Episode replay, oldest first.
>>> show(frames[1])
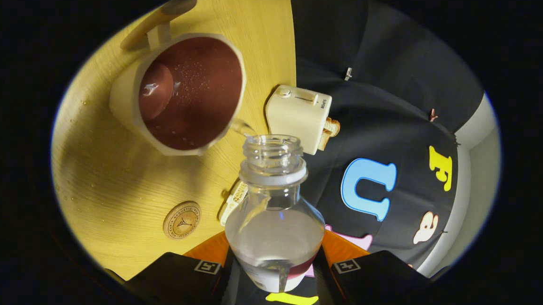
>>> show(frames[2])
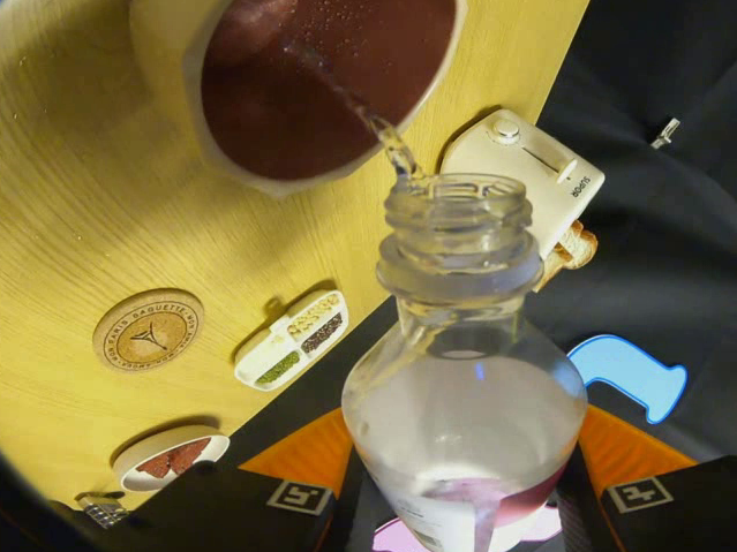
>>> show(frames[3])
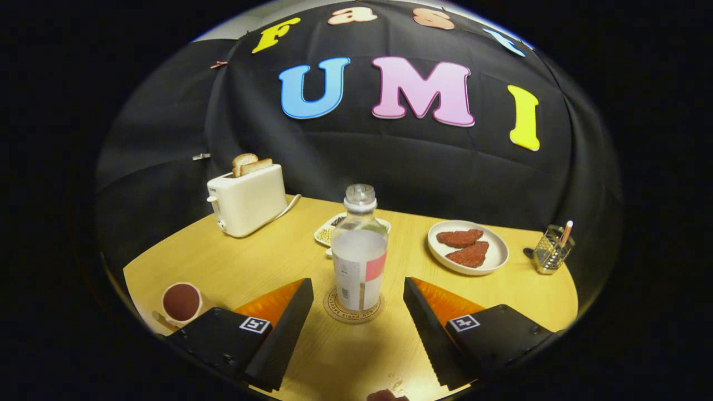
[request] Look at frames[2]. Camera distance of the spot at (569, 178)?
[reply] 33.0 cm.
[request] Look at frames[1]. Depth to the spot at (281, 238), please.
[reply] 7.3 cm.
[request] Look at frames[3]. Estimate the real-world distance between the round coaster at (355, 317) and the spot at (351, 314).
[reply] 0.8 cm.
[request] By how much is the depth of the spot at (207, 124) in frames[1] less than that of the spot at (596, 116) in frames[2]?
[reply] 75.1 cm.
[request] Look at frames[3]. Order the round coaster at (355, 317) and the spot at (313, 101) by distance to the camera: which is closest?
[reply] The round coaster at (355, 317).
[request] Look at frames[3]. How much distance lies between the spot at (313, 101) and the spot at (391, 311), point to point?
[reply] 74.3 cm.
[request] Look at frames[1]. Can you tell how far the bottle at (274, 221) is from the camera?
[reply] 7.7 cm.
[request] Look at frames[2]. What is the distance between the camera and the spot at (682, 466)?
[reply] 6.1 cm.
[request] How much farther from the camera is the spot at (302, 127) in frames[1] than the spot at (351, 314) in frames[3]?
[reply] 18.2 cm.
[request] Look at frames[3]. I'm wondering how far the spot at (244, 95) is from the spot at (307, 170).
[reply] 61.7 cm.
